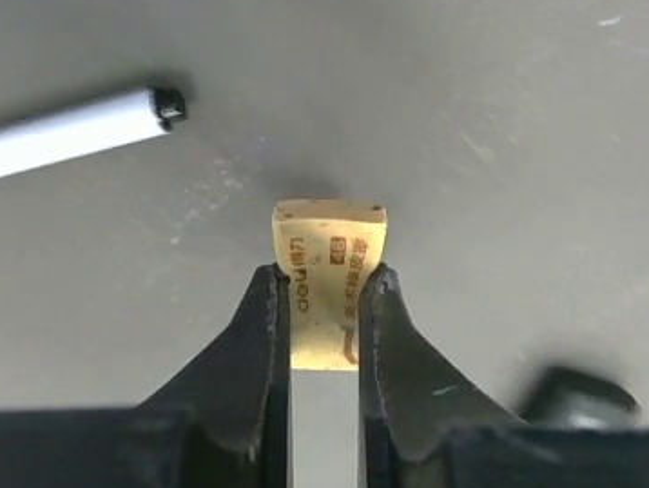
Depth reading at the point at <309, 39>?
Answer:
14.7 centimeters.
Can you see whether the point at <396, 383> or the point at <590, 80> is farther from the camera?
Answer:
My answer is the point at <590, 80>.
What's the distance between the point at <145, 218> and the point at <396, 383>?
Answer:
Looks like 9.9 centimeters.
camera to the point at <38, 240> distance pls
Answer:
The depth is 17.3 centimeters.
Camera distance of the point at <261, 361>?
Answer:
About 9.5 centimeters from the camera.
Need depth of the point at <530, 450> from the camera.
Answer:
The point at <530, 450> sits about 3.3 centimeters away.
